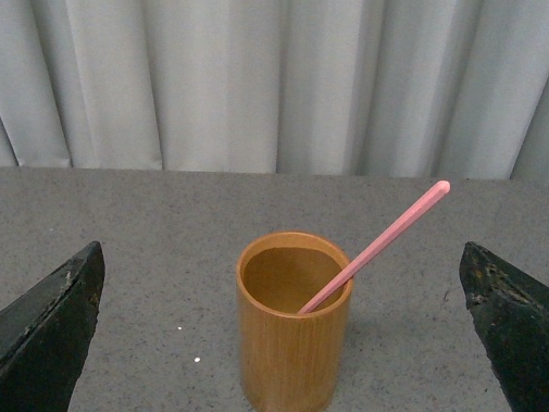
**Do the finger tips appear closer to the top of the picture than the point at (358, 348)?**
Yes

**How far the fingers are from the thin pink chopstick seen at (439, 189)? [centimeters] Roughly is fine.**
18

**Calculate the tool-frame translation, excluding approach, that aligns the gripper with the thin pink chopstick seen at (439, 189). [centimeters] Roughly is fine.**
right by 11, down by 7

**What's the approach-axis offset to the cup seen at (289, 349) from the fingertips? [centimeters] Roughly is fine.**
11

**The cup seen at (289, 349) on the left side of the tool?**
No

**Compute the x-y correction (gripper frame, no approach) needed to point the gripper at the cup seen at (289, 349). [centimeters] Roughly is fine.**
right by 3, down by 19

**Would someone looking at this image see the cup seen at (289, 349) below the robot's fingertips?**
Yes

